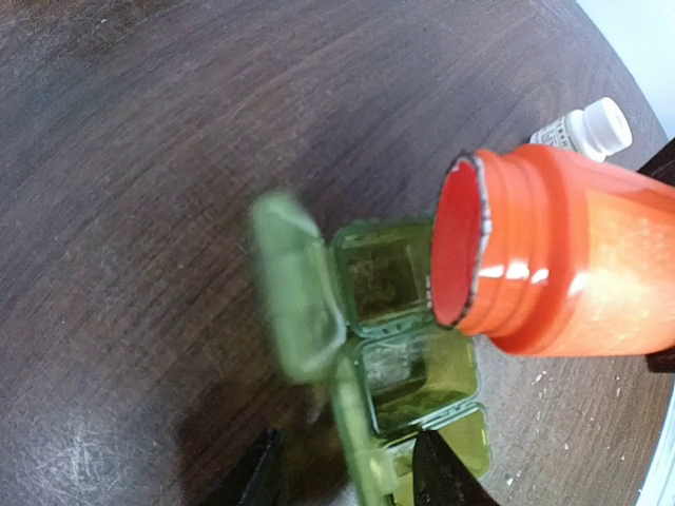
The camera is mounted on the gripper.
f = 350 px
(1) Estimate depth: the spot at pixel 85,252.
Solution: 8.5 centimetres.
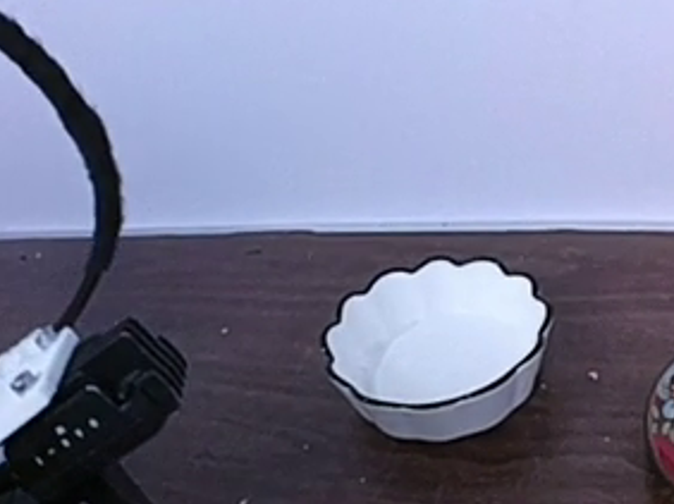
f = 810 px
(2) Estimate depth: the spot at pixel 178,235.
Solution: 77.1 centimetres.
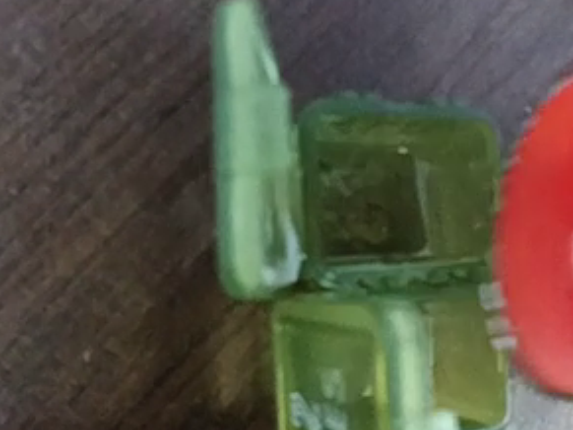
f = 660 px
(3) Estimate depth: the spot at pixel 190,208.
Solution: 11.6 centimetres.
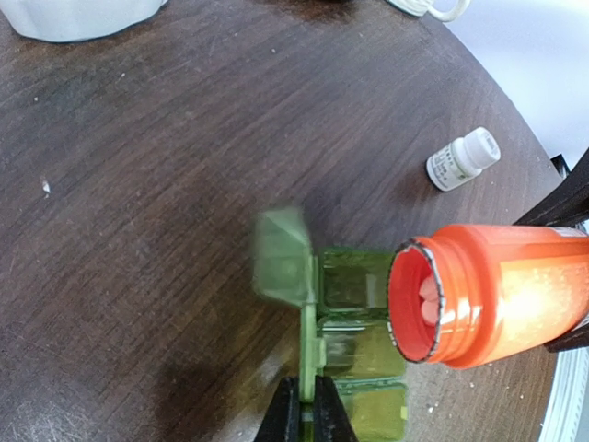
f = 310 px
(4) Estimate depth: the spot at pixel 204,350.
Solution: 11.5 centimetres.
